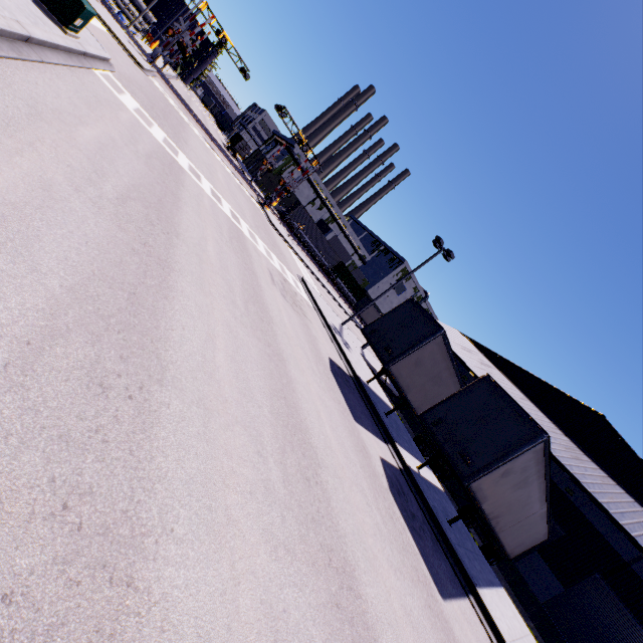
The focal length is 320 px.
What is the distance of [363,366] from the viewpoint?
20703 millimetres

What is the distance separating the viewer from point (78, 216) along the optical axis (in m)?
4.91

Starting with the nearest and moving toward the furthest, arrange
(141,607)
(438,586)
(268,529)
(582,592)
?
(141,607) → (268,529) → (438,586) → (582,592)

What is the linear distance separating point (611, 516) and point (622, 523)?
1.61 feet

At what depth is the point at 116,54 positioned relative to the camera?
18.6 metres

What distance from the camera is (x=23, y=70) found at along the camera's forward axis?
6.57 meters

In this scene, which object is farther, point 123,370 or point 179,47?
point 179,47

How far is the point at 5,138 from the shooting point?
15.1 ft

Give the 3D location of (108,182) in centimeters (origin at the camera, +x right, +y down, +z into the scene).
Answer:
(-436, -284, 657)

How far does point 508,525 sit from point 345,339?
12838 millimetres

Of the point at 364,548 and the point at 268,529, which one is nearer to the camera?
the point at 268,529

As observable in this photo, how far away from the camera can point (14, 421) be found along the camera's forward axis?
2.44m

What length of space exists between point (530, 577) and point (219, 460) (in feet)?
77.9

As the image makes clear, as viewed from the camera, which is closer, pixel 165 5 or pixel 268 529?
pixel 268 529

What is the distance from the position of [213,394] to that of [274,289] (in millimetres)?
9315

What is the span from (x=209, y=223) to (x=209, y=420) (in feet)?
29.7

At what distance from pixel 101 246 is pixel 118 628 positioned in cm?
466

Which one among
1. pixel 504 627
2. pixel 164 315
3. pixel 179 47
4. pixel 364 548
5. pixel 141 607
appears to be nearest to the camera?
pixel 141 607

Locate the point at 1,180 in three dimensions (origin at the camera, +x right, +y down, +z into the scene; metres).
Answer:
(-3.97, -1.75, 3.99)

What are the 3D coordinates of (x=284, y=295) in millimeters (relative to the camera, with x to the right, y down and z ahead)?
(-1705, -1191, 14945)

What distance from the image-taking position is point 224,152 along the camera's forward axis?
138 feet

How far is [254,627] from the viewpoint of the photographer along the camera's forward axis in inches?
119

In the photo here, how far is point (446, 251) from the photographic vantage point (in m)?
24.0
